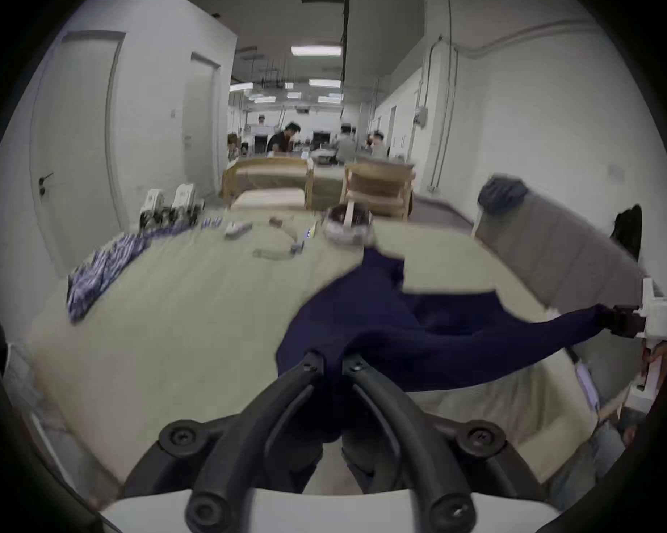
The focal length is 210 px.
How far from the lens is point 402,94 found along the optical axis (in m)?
3.840

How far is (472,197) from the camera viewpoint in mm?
2676

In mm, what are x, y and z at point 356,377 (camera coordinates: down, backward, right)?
(47, -79, 10)

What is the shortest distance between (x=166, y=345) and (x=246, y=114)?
24.263 ft

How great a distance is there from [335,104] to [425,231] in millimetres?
6330

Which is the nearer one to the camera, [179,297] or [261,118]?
[179,297]

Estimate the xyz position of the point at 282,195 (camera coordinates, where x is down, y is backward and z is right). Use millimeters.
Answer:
(-477, -1306, -341)

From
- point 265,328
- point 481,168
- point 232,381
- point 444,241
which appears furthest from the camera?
point 481,168

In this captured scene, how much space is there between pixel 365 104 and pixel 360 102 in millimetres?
151

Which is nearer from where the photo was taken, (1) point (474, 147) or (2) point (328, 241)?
(2) point (328, 241)

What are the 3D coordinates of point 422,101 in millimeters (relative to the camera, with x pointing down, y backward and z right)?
(-3237, -2925, 1736)

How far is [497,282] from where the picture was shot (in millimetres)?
618

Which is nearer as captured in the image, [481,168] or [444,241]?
[444,241]

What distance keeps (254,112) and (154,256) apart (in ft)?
22.700

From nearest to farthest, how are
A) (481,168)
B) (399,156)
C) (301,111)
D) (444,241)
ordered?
(444,241) < (481,168) < (399,156) < (301,111)

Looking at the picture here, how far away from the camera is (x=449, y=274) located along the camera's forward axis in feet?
2.064

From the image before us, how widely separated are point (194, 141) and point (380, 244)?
3069 mm

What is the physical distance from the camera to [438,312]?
467 mm

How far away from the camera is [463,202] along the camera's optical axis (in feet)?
9.616

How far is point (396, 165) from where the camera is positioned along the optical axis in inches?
49.70

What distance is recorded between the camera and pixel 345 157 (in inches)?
163.82

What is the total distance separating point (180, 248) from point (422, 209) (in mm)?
3421

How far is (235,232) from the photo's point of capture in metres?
0.703
